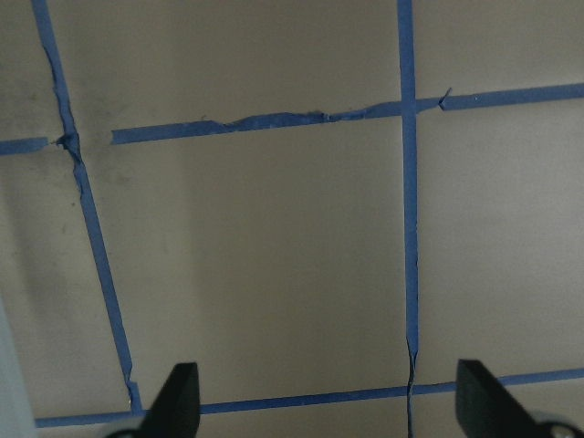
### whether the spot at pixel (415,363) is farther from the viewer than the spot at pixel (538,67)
yes

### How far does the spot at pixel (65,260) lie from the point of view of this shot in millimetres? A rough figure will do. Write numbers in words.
three hundred twenty-seven millimetres

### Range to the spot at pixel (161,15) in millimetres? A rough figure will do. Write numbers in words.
two hundred seventy-seven millimetres

